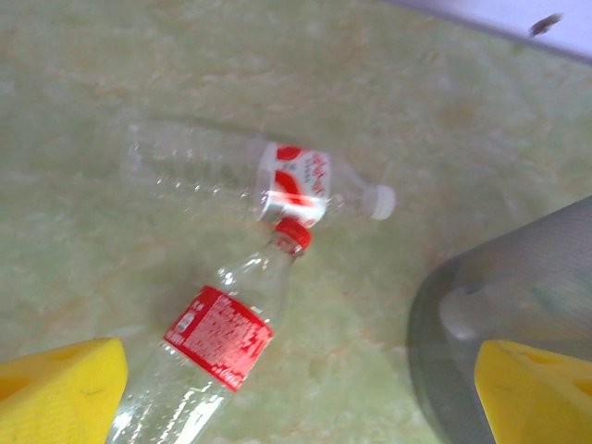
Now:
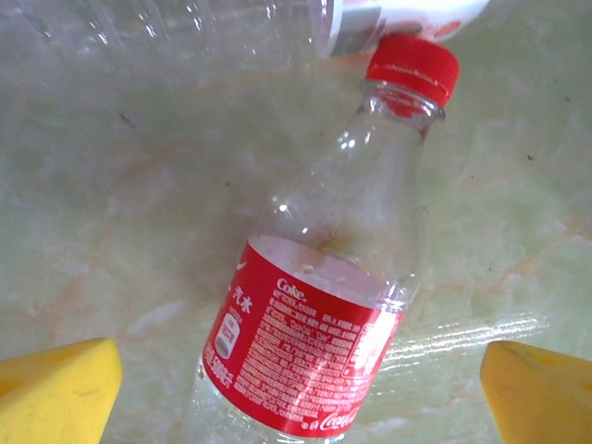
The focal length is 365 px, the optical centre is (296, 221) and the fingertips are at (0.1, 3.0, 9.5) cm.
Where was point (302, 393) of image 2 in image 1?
[217, 350]
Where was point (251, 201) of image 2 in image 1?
[201, 278]
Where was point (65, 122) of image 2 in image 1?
[117, 213]
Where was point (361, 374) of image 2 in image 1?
[246, 352]
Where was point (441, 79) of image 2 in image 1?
[304, 238]
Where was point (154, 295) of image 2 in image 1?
[126, 318]
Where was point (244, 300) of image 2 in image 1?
[199, 305]
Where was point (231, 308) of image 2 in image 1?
[190, 310]
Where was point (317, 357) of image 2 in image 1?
[229, 333]
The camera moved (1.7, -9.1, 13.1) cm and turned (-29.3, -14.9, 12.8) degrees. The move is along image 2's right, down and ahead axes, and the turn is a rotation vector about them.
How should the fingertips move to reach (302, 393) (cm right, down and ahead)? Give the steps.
In image 1: (217, 350)
Lens distortion: small
With the camera's turn undone = (217, 350) rotated by (29.3, 14.9, -12.8) degrees = (324, 161)
Disparity in y = 161 − 393 = -232 px
Pixels from centre = 161 − 221 = -60 px
Depth = (focal length × move down − pixels from centre × move ahead) / disparity = (365 × (-9.1) − (-60) × 13.1) / (-232) = (-3321.5 − (-786)) / (-232) = -2535.5 / (-232) = 10.9 cm
Right of the camera = (x − centre x) × depth / focal length = (302 − 296) × 10.9 / 365 = 0.2 cm
Down from the camera = (y − centre y) × depth / focal length = (393 − 221) × 10.9 / 365 = 5.1 cm
Offset = (right, down, depth) − fingertips = (0.2, 5.1, 10.9) − (0.1, 3.0, 9.5) = (0.1, 2.1, 1.4) cm
Would closing now pinch that exact spot? no
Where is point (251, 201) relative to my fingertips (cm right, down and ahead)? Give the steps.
In image 1: (201, 278)
Lens distortion: small
With the camera's turn undone = (201, 278) rotated by (29.3, 14.9, -12.8) degrees = (291, 96)
Disparity in y = 96 − 201 = -105 px
Pixels from centre = 96 − 221 = -125 px
Depth = (focal length × move down − pixels from centre × move ahead) / disparity = (365 × (-9.1) − (-125) × 13.1) / (-105) = (-3321.5 − (-1637.5)) / (-105) = -1684 / (-105) = 16.0 cm
Right of the camera = (x − centre x) × depth / focal length = (251 − 296) × 16.0 / 365 = -2.0 cm
Down from the camera = (y − centre y) × depth / focal length = (201 − 221) × 16.0 / 365 = -0.9 cm
Offset = (right, down, depth) − fingertips = (-2.0, -0.9, 16.0) − (0.1, 3.0, 9.5) = (-2.1, -3.9, 6.5) cm
Would closing now pinch that exact spot? no
